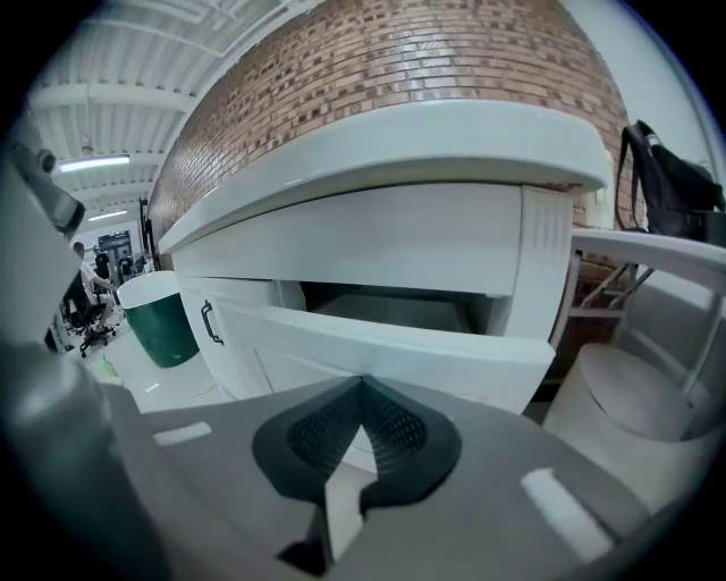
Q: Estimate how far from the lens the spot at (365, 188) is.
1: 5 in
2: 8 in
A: 1
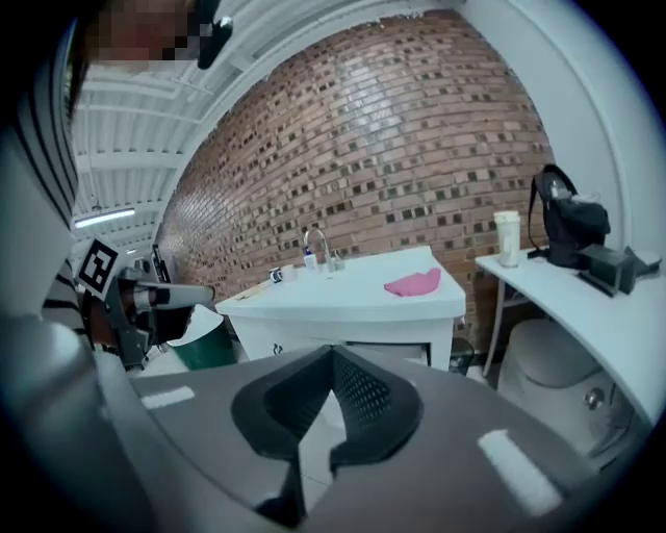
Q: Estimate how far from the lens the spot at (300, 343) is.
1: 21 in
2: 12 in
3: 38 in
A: 1
